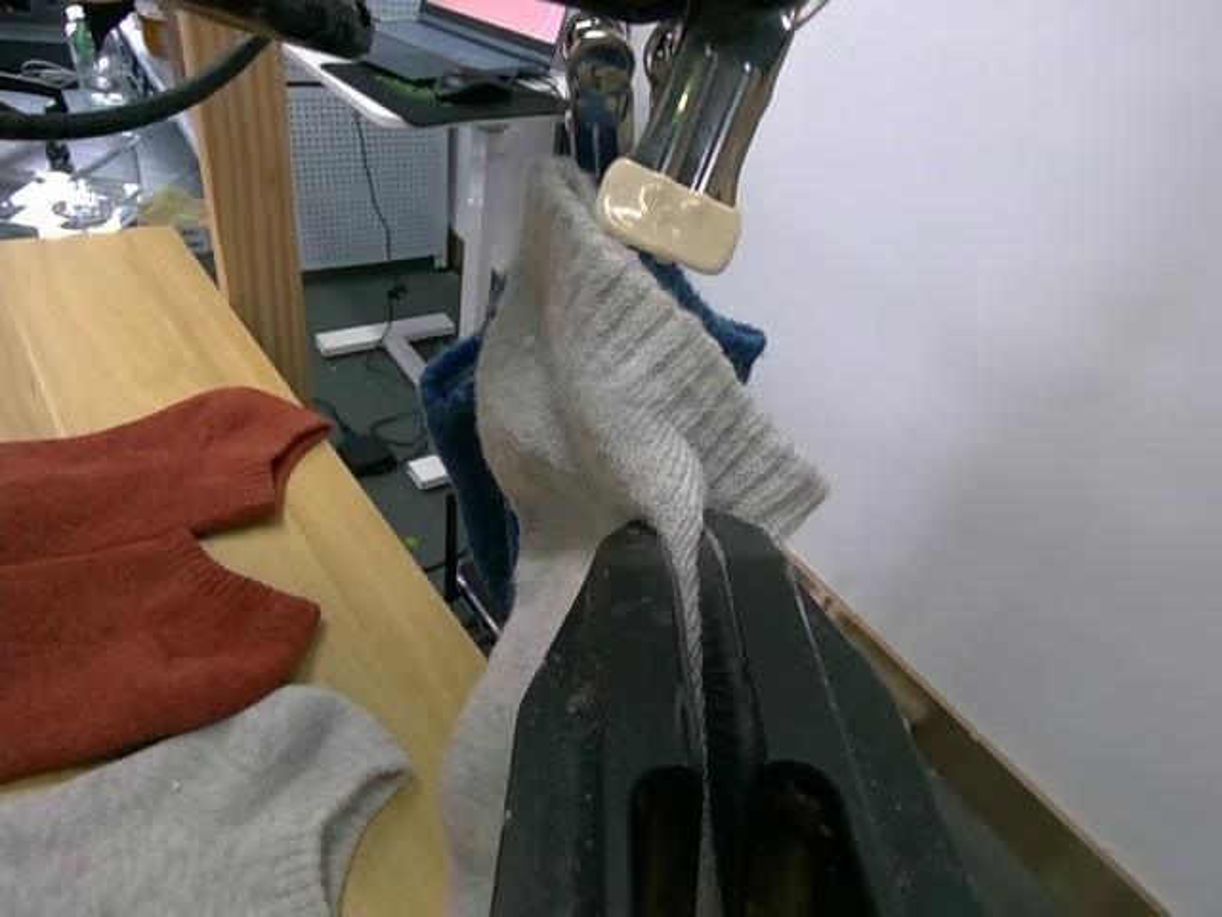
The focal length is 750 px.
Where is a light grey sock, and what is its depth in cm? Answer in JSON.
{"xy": [239, 816], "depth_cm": 23.5}
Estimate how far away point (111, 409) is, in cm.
38.8
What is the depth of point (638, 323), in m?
0.10
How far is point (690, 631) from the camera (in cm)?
7.7
